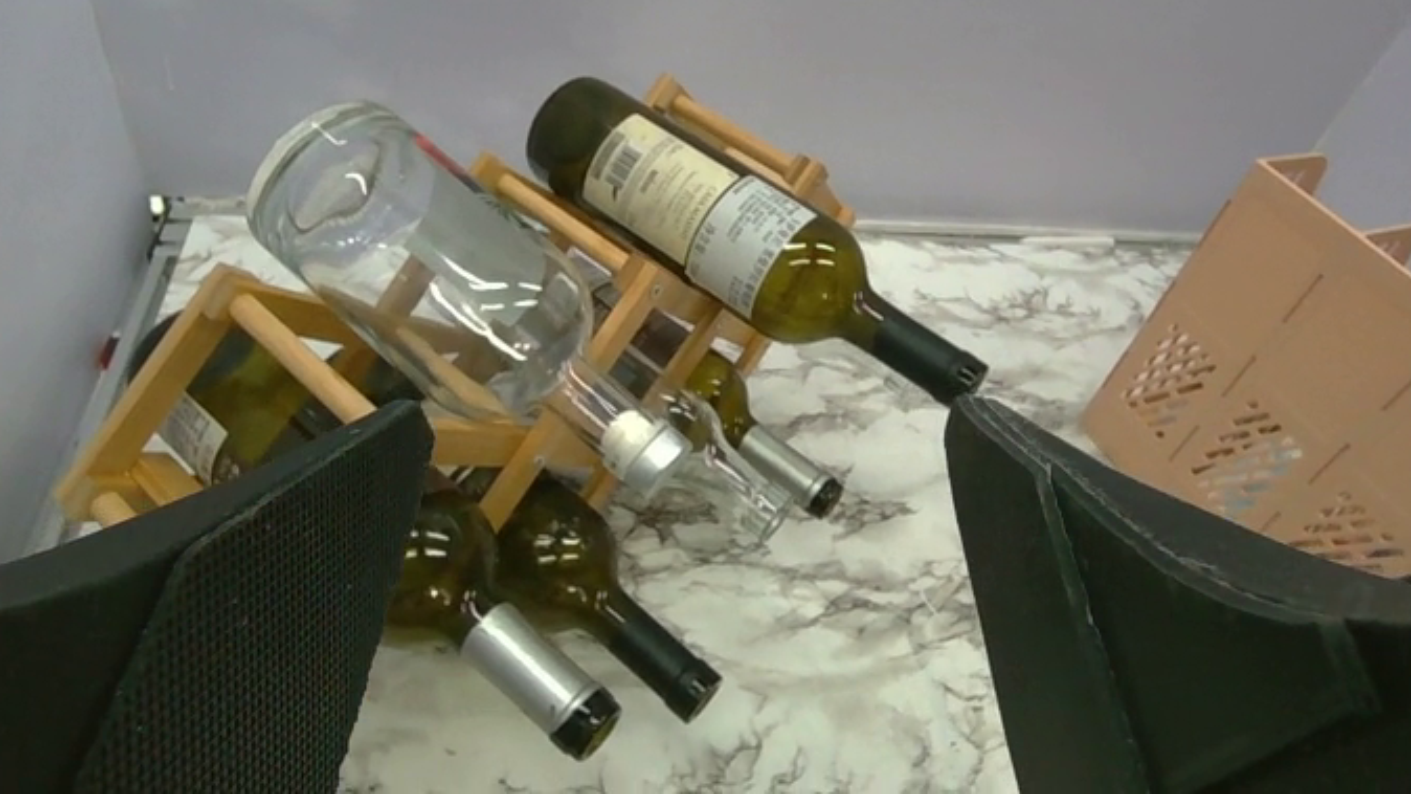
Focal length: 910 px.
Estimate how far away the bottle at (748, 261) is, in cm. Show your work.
Physical size ≈ 6.6 cm
Endpoints: (723, 301), (791, 198)
Size in pixels = √((791 - 723)² + (301 - 198)²) = 123 px
Depth = focal length · physical size / size in pixels = 910 · 6.6 / 123 = 48.8 cm
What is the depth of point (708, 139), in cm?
59.8
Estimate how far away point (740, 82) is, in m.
0.822
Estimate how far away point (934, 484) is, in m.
0.701
